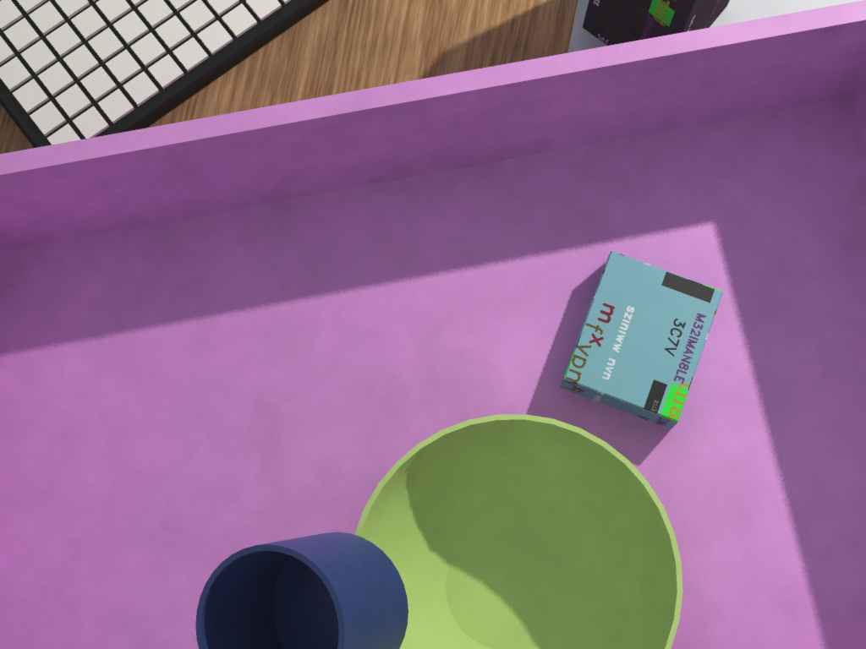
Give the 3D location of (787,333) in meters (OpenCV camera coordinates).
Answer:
(0.216, 0.005, 0.873)

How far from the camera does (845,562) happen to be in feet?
2.751

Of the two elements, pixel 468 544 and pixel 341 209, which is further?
pixel 341 209

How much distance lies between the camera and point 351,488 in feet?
2.776

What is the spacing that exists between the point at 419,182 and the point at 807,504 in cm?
30.5

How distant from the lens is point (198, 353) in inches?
34.09

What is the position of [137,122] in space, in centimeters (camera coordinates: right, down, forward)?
(-18.4, -12.6, 89.3)

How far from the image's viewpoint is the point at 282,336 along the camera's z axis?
869mm

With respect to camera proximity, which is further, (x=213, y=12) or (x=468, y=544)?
(x=213, y=12)

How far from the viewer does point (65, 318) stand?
87.0 centimetres

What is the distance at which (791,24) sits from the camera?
0.797 metres

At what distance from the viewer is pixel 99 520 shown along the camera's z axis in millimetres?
840

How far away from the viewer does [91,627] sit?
0.824m

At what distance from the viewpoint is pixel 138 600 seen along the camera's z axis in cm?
82.8

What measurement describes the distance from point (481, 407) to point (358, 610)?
0.200 metres

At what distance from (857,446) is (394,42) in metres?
0.383

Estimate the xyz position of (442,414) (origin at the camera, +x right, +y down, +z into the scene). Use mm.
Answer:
(6, 54, 858)

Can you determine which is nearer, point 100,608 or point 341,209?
point 100,608

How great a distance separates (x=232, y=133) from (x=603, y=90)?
213mm

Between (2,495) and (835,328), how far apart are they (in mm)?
508

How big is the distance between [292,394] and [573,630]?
0.216 metres
